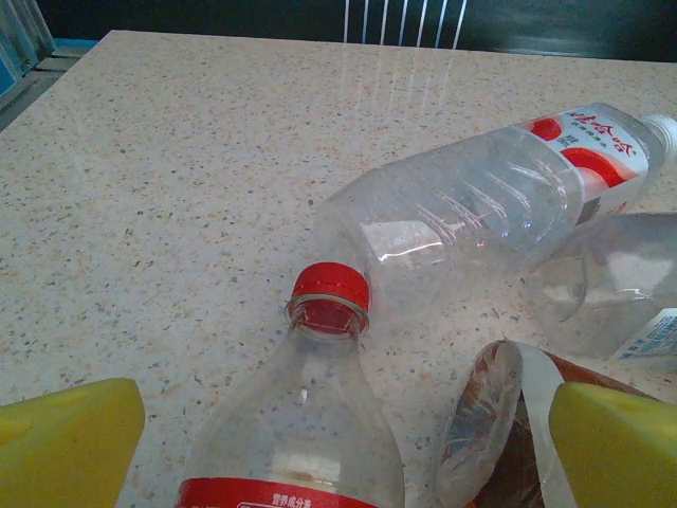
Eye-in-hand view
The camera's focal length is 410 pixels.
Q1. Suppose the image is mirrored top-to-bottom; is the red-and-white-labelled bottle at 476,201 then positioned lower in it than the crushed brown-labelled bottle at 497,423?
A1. yes

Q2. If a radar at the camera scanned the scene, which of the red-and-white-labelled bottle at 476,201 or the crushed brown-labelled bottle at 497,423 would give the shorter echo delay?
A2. the crushed brown-labelled bottle

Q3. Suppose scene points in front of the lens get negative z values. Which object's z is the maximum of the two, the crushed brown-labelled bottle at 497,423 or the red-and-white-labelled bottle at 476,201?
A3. the crushed brown-labelled bottle

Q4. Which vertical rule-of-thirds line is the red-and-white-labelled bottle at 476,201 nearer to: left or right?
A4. right

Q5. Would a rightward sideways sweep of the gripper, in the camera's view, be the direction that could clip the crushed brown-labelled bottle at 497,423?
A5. yes

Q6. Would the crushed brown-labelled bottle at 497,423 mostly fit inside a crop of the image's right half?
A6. yes

